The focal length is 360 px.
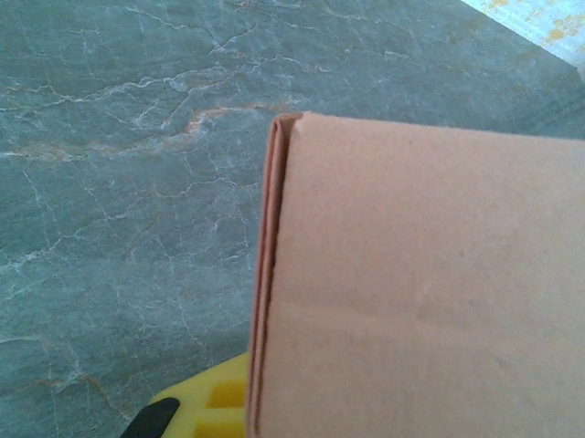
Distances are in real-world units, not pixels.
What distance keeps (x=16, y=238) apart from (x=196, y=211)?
0.262ft

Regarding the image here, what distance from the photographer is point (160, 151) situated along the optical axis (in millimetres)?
195

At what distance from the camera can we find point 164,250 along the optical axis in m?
0.179

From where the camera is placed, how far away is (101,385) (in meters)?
0.148

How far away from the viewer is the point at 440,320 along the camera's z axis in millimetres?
42

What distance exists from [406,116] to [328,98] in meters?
0.085

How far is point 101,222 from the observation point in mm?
169

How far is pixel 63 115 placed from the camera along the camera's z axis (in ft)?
0.580

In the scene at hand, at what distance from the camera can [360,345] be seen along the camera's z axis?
4.3cm

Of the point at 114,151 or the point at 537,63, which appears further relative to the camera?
the point at 537,63

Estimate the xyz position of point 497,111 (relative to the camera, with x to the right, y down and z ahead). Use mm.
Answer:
(241, -124, 409)

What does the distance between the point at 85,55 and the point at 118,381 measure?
168 millimetres

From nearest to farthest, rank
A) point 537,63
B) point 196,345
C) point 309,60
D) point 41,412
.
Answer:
point 41,412 < point 196,345 < point 309,60 < point 537,63

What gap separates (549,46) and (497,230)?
0.696 m

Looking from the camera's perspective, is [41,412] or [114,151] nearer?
[41,412]

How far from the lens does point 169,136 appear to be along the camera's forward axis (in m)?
0.201

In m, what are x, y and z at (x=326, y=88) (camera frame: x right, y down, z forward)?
(0.030, -0.102, 0.278)

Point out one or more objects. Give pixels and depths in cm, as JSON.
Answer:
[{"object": "card", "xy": [420, 283], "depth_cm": 4.3}]
